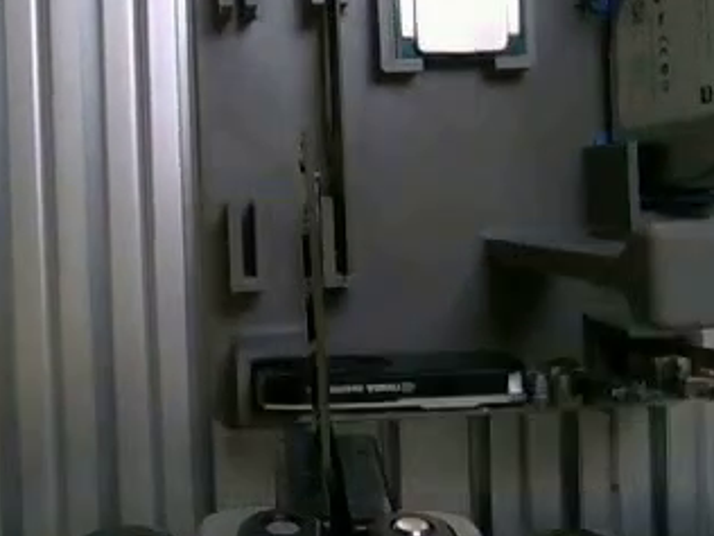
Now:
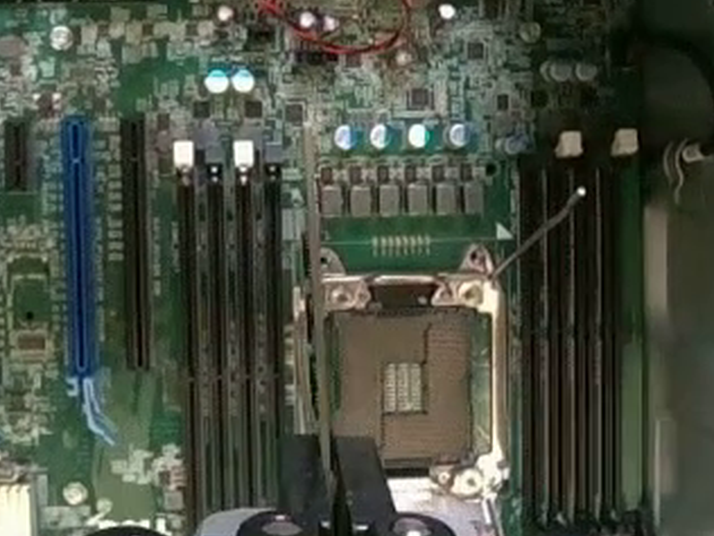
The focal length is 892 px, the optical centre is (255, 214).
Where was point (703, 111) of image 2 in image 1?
out of view
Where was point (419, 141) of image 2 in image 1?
out of view
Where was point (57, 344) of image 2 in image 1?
out of view
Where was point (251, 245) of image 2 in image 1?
out of view
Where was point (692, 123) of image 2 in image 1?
out of view
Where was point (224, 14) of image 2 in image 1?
out of view
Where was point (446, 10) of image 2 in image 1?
out of view
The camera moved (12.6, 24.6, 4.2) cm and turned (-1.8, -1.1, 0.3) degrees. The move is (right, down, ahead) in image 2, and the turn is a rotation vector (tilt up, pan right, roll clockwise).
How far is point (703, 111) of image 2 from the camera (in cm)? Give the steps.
Same point in image 1: out of view, so can't triangulate
Depth by eye ≈ 29.2 cm
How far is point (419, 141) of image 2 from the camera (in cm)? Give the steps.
Same point in image 1: out of view, so can't triangulate
Depth by eye ≈ 32.2 cm
